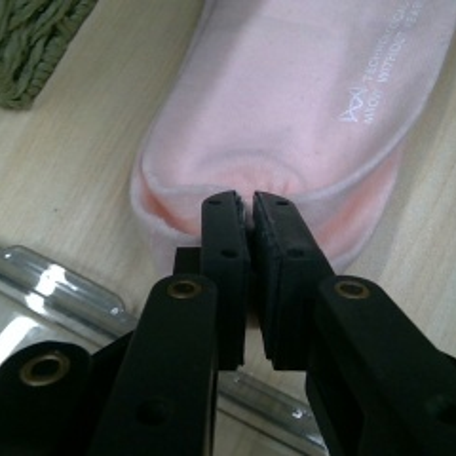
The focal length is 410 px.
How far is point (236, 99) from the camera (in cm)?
11.8
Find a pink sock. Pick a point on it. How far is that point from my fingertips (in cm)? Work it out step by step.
Where the fingertips would meet: at (253, 235), depth ≈ 11.2 cm
Pink sock: at (295, 101), depth ≈ 11.8 cm
Ahead = object depth − fingertip depth = 11.8 − 11.2 = 0.6 cm
Right of the fingertips ≈ 1.3 cm
Down from the fingertips ≈ -3.8 cm
Straight-line distance = √(ahead² + right² + down²) = √(0.6² + 1.3² + (-3.8)²) = 4.1 cm
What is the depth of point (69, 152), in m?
0.140
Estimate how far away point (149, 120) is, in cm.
14.1
